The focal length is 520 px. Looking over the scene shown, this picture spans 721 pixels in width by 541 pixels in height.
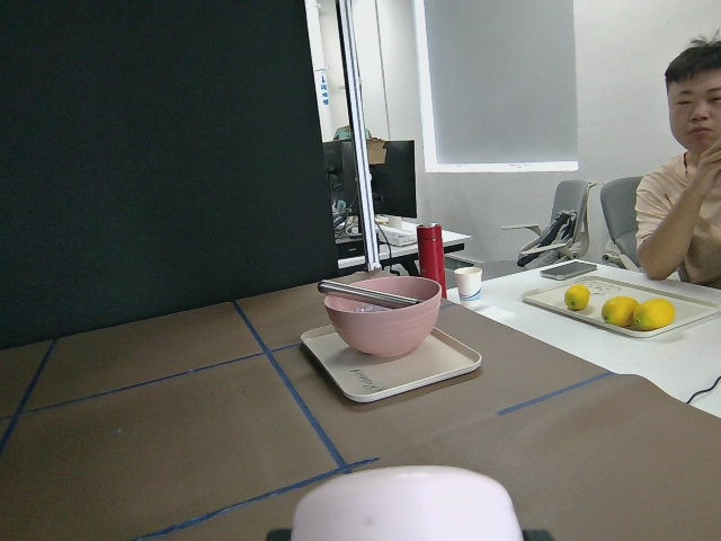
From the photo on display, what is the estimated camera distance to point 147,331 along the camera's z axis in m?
1.14

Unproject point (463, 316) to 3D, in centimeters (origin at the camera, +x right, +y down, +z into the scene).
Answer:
(19.6, 9.1, 100.3)

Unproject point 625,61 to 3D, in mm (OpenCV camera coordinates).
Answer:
(1386, -1090, 2731)

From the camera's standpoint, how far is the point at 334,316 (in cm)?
82.5

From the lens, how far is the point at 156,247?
4.056ft

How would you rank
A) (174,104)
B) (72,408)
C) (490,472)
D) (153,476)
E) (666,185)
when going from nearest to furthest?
(490,472) < (153,476) < (72,408) < (174,104) < (666,185)

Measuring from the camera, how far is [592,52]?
9.558 ft

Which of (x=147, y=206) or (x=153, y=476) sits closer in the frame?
(x=153, y=476)

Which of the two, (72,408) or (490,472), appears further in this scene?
(72,408)

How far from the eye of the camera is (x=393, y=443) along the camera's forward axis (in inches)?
24.22

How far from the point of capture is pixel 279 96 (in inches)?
51.20

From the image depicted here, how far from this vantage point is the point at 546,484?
0.51 m

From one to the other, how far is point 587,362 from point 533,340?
110 millimetres

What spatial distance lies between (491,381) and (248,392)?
36.0 cm

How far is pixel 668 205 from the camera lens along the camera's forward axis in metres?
1.42

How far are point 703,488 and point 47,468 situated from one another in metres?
0.73

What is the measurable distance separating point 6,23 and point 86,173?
325 millimetres

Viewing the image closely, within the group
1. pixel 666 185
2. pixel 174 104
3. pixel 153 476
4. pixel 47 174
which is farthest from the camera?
pixel 666 185

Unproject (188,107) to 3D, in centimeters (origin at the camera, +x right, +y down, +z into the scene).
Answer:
(-40.4, -37.6, 121.6)

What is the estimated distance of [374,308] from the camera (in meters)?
0.88

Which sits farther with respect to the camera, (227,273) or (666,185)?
(666,185)

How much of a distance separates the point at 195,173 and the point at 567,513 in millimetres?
1070

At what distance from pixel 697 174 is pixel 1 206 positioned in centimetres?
160.1
